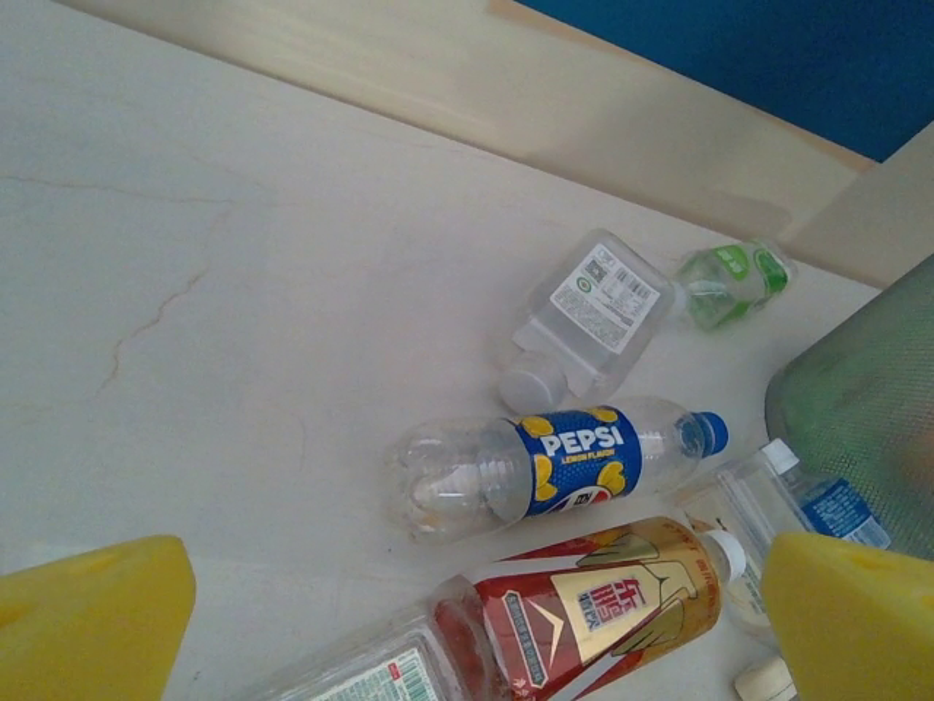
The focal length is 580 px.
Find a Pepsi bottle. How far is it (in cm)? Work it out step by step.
Pixel: (568, 462)
Endpoints: (548, 413), (570, 508)
Size in the image = sqrt((570 - 548)^2 + (508 - 413)^2) = 98 px
Physical size ≈ 5.3 cm
Depth = focal length * physical size / size in the image = 580 * 5.3 / 98 = 31.4 cm
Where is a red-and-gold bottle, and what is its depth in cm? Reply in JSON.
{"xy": [584, 615], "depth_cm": 25.6}
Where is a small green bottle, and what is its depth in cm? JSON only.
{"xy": [730, 278], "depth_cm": 47.7}
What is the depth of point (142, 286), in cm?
33.3
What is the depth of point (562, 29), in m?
0.45
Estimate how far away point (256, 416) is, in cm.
31.7
